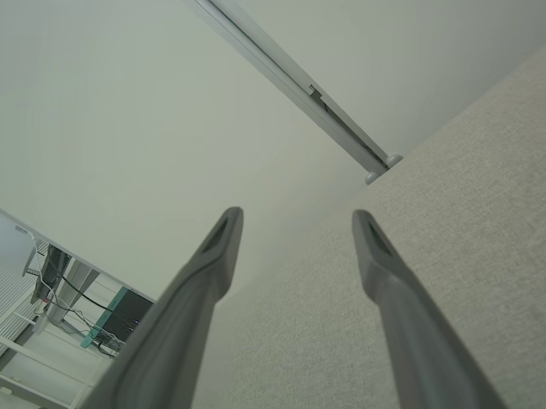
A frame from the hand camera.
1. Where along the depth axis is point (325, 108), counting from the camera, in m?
Approximately 0.635m.
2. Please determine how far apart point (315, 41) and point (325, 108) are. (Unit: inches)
Just about 5.6in.
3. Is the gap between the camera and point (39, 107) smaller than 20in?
no
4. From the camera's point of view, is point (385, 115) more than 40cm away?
yes
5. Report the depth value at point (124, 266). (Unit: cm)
About 107.5cm from the camera.
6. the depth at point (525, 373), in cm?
It's about 12.9cm away.
